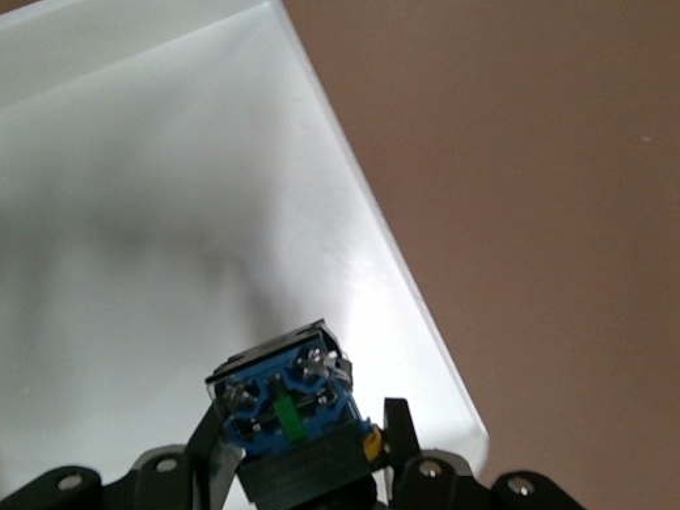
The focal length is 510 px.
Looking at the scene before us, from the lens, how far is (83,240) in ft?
0.801

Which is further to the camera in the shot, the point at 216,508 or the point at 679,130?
the point at 679,130

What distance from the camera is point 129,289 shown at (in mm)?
246

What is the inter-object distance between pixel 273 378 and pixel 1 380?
0.176 metres

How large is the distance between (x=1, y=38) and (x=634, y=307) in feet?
1.701

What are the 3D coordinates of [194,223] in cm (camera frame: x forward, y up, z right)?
(24.8, 1.5, -7.1)

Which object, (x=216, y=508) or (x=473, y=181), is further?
(x=473, y=181)

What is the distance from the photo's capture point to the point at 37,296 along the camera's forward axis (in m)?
0.242

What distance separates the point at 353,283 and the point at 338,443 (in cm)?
12.7

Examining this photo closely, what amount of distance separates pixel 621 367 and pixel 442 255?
0.673ft

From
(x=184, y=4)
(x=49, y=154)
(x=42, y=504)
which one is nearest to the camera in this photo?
(x=42, y=504)

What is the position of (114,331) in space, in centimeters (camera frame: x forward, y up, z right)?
(24.5, -3.6, -10.8)

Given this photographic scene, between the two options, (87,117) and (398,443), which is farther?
(87,117)

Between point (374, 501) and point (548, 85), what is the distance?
17.26 inches

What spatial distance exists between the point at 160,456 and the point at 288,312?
0.132 meters

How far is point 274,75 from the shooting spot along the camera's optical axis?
25.2cm

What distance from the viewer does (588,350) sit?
47.5 centimetres

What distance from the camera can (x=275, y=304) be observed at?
0.251 metres

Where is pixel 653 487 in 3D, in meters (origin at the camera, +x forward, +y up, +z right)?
(0.481, -0.222, 0.300)

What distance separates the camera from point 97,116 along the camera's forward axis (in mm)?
244

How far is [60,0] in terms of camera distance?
0.186 meters

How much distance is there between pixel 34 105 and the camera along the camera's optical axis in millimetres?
241

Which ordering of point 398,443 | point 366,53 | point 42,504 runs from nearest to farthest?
point 42,504
point 398,443
point 366,53
